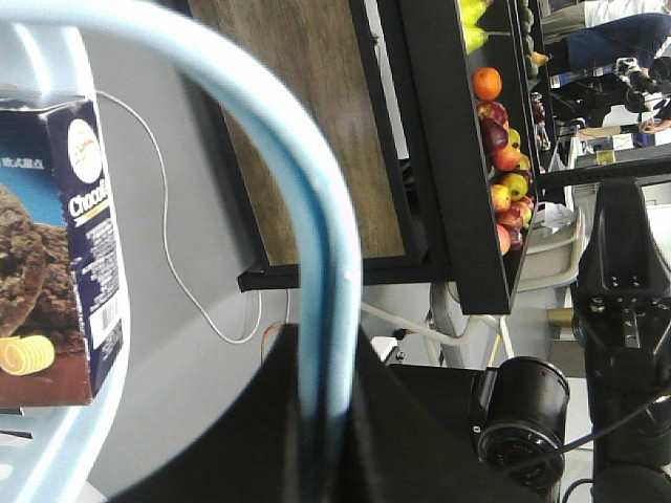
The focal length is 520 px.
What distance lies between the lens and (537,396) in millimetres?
462

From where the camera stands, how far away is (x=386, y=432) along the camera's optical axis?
0.072 meters

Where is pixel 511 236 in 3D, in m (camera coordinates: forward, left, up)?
(1.269, -0.459, -0.018)

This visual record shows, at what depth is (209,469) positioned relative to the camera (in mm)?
62

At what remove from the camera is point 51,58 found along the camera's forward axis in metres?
0.207

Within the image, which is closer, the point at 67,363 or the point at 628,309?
the point at 67,363

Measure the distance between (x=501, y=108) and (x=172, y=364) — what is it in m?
1.050

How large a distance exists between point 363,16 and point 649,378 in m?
0.970

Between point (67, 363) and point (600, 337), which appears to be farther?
point (600, 337)

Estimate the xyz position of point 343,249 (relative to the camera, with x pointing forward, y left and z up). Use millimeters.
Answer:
(88, -3, -4)

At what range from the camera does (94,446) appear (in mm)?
239

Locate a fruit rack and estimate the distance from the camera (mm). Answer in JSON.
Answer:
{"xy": [503, 158], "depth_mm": 1391}

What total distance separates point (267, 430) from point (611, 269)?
1.032ft

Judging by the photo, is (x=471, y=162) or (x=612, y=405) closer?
(x=612, y=405)

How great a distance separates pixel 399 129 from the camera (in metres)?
1.206

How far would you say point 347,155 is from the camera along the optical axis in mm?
1260

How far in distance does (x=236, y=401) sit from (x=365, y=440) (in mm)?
22

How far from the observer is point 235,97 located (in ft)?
0.256
